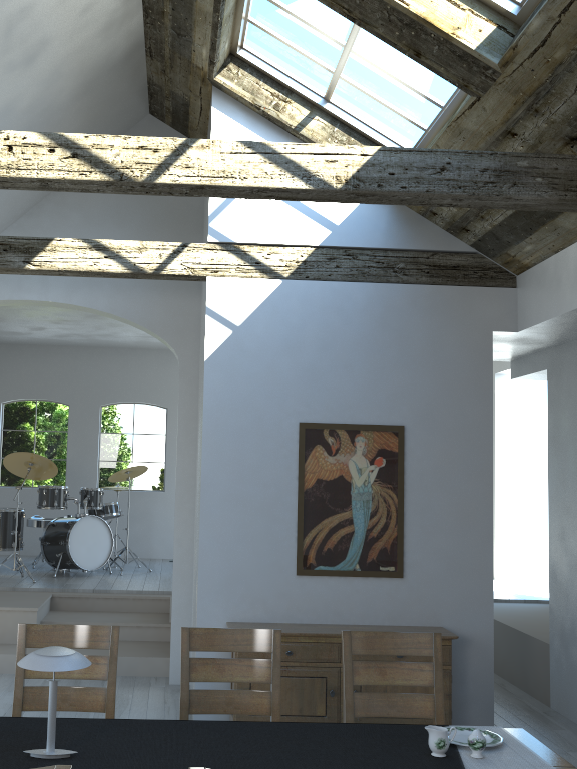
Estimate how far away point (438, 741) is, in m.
3.117
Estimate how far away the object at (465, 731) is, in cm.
333.2
